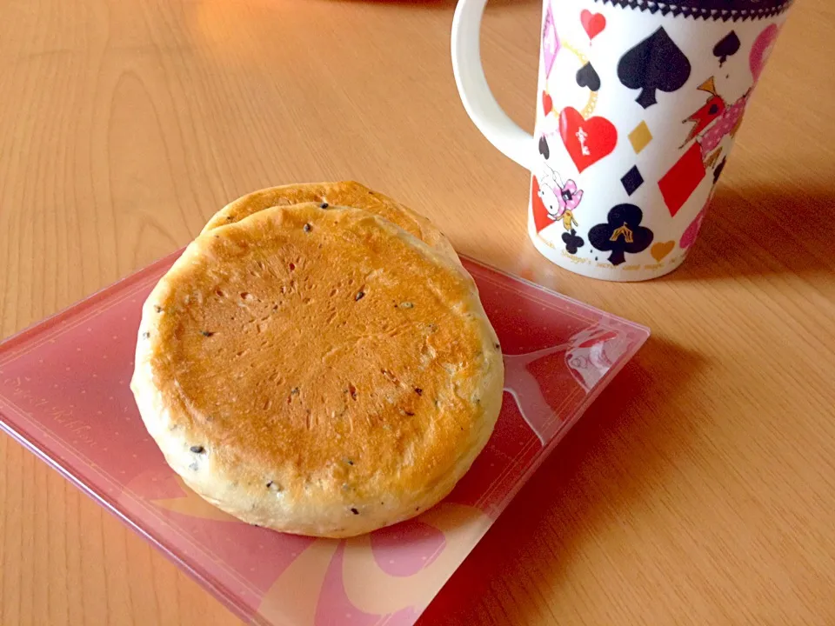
Q: Ignore everything else; how wide is the flat round bun at (317, 370)? [cm] Leave out the unit.
A: 10.3
Q: distance from camera to the flat round bun at (317, 370)? [cm] Leave out the unit.
A: 27.9
